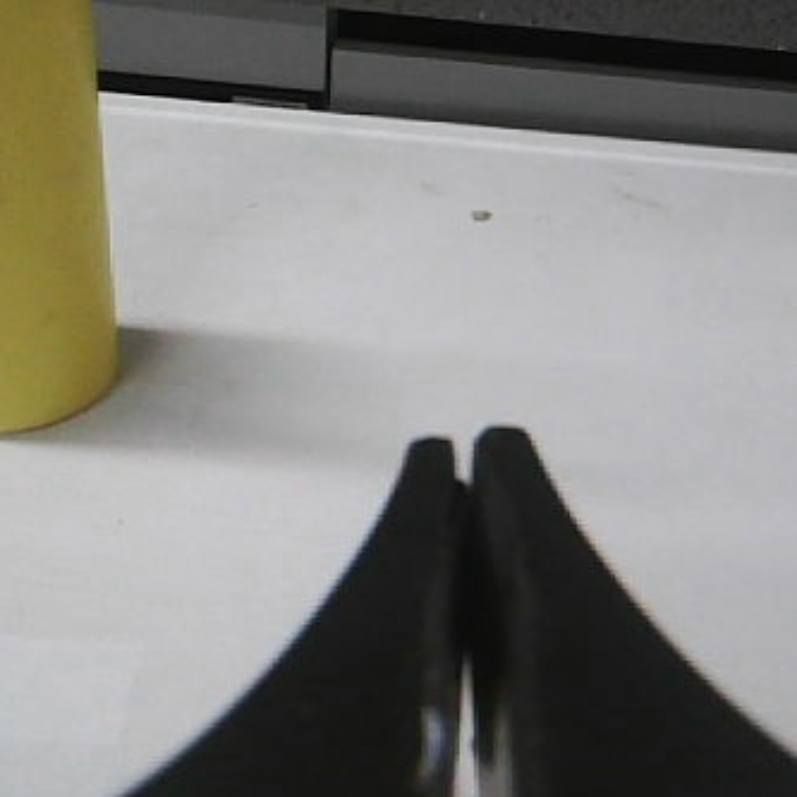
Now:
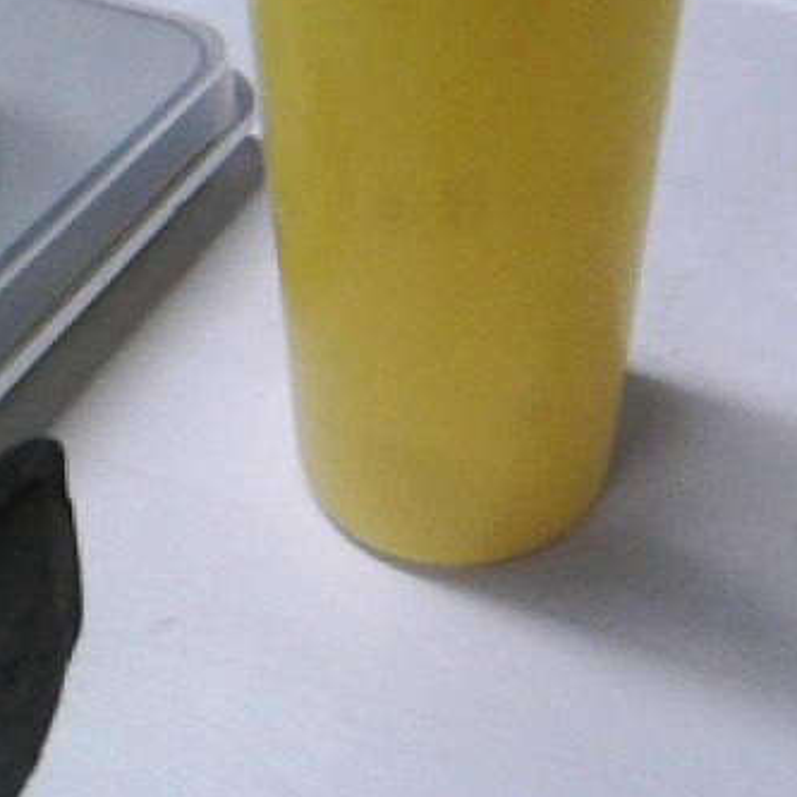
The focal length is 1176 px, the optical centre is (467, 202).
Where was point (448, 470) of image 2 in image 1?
[7, 360]
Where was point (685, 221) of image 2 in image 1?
[169, 248]
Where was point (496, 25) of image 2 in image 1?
out of view
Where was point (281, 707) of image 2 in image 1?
out of view
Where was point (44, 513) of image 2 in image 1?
on the gripper
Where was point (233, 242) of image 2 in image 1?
out of view
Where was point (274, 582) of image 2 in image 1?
out of view
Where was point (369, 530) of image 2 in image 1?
out of view
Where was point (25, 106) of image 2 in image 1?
out of view
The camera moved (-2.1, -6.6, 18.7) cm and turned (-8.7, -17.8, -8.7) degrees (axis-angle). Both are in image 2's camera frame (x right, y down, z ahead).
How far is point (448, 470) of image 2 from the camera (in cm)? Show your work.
Match in image 1: (7, 360)
Lens distortion: small
Without the rotation = (7, 360) rotated by (8.7, 17.8, 8.7) degrees = (391, 136)
Parallax in y = 136 - 470 = -334 px
Pixels from centre = 136 - 202 = -66 px
Depth = (focal length * move down - pixels from centre * move ahead) / parallax = (1176 * (-6.6) - (-66) * 18.7) / (-334) = (-7761.6 - (-1234.2)) / (-334) = -6527.4 / (-334) = 19.5 cm
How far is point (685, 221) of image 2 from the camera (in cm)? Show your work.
Match in image 1: (169, 248)
Lens distortion: small
Without the rotation = (169, 248) rotated by (8.7, 17.8, 8.7) degrees = (549, 52)
Parallax in y = 52 - 221 = -169 px
Pixels from centre = 52 - 202 = -150 px
Depth = (focal length * move down - pixels from centre * move ahead) / parallax = (1176 * (-6.6) - (-150) * 18.7) / (-169) = (-7761.6 - (-2805)) / (-169) = -4956.6 / (-169) = 29.3 cm
